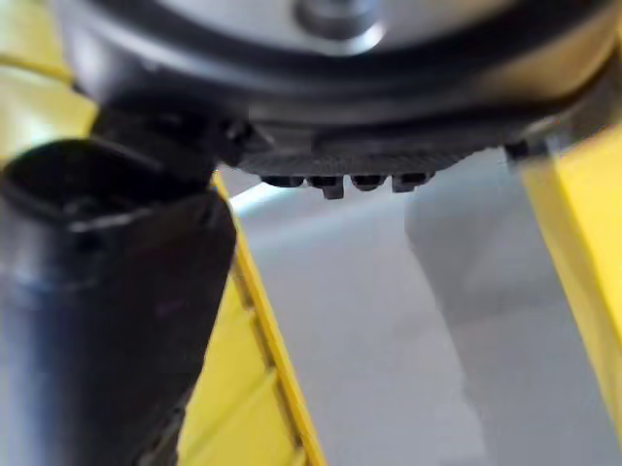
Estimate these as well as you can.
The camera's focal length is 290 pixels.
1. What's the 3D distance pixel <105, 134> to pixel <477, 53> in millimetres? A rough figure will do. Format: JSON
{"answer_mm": 59}
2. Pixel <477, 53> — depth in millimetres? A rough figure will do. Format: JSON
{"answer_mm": 45}
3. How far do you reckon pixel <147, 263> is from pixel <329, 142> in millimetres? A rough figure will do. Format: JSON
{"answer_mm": 40}
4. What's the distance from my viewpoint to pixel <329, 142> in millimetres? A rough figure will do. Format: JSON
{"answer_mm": 59}
